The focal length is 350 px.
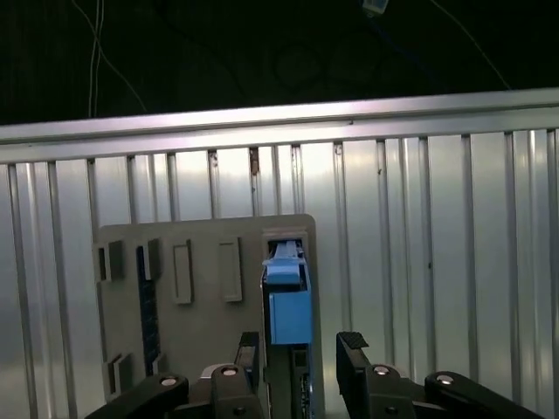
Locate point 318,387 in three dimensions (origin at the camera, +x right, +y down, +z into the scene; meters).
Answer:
(0.040, 0.168, 0.334)

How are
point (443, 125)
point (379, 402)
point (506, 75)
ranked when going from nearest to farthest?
point (379, 402) → point (443, 125) → point (506, 75)

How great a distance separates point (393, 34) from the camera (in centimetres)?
112.7

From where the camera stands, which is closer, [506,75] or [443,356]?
[443,356]

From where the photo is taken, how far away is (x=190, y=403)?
0.336 feet

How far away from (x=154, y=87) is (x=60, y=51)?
355 millimetres

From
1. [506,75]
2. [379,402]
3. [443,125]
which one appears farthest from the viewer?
[506,75]

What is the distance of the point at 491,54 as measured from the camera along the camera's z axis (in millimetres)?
1120

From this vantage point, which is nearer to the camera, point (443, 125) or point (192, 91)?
point (443, 125)

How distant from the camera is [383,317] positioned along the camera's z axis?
33.4 cm

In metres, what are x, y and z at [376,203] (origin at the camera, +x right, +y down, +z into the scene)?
(0.094, -0.009, 0.330)

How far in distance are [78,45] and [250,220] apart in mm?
1222

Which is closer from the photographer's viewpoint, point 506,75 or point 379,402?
point 379,402

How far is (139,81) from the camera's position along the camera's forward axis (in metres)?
1.17

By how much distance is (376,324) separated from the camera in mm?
334

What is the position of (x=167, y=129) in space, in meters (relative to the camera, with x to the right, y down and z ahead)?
(-0.106, -0.081, 0.333)

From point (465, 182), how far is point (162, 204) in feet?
0.96

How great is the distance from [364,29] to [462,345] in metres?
1.09

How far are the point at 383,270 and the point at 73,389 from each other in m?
0.33

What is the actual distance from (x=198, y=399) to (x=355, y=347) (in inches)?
2.48

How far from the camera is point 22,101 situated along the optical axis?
1190 mm

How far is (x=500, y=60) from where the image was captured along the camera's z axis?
3.674ft

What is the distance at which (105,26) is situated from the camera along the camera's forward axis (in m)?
1.17
